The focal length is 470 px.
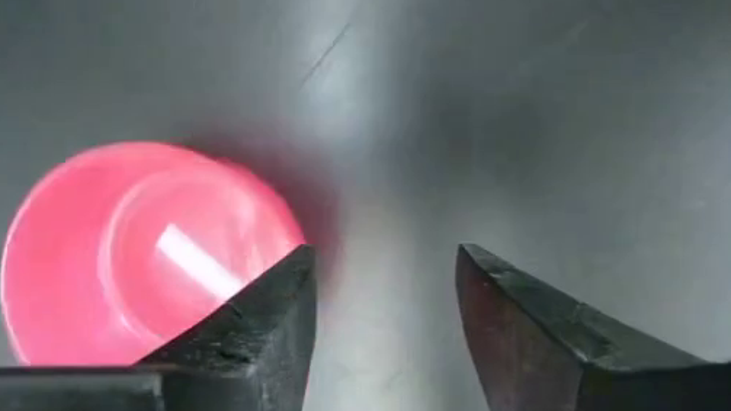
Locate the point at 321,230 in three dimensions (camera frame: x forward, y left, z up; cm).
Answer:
(20.7, 1.9, -1.1)

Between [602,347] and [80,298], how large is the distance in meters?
0.214

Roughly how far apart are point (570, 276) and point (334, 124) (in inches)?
4.65

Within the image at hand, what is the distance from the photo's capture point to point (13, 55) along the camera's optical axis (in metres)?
0.205

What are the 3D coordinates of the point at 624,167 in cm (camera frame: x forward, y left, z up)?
(19.4, -10.5, 1.5)

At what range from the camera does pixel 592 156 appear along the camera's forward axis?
0.636 feet

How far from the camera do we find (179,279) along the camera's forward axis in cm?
20.8

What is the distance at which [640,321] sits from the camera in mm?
203

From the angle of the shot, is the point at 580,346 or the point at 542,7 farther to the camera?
the point at 542,7

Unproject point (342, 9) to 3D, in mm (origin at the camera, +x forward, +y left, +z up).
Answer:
(192, 10, 80)

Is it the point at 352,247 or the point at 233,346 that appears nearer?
the point at 233,346

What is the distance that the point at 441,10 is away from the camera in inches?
7.45

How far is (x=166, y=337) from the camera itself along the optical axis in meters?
0.214

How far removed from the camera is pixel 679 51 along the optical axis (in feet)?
0.608

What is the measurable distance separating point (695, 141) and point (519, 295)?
0.159 m

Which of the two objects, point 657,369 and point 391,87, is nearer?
point 657,369

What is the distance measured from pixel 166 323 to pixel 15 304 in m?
0.059

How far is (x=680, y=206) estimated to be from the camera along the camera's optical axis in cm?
19.4

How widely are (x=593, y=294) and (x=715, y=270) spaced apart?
49mm

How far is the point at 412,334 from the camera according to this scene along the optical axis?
211 mm

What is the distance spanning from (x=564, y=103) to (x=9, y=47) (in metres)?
0.243
